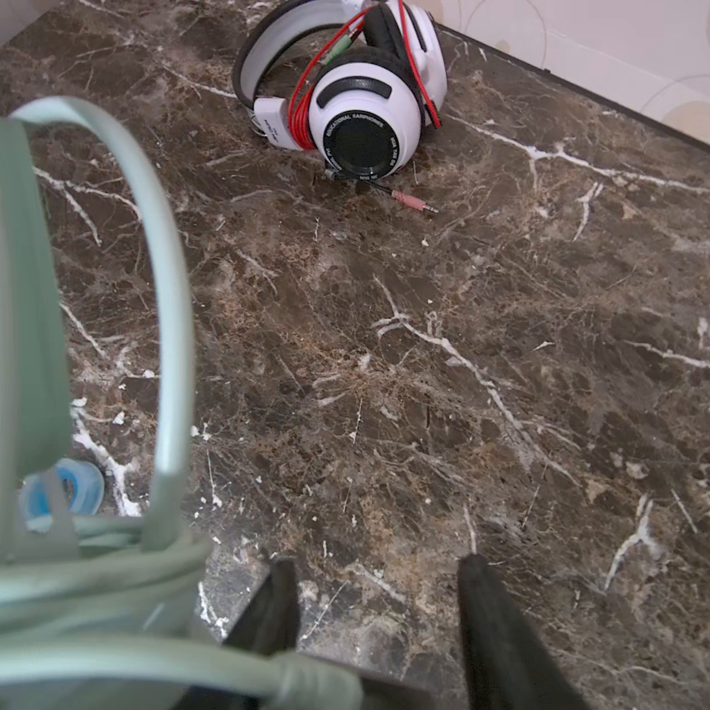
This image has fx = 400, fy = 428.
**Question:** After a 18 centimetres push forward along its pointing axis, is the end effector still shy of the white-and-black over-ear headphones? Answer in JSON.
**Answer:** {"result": true}

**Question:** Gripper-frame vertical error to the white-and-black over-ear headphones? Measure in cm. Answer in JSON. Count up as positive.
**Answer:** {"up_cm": 11.3}

